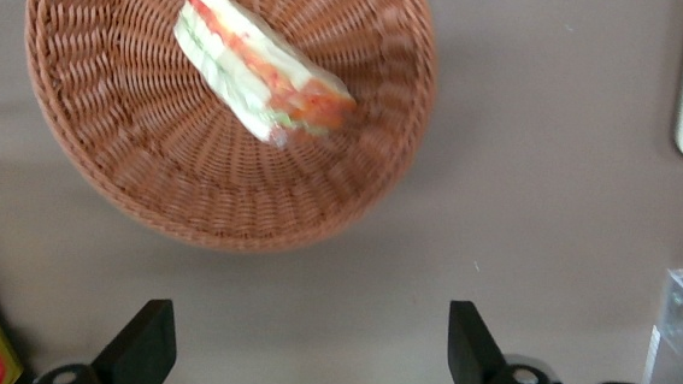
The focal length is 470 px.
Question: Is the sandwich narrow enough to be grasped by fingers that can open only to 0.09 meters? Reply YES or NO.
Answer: YES

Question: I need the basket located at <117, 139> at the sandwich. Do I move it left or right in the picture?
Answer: Right

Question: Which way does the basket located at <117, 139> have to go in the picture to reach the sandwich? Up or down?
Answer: Up

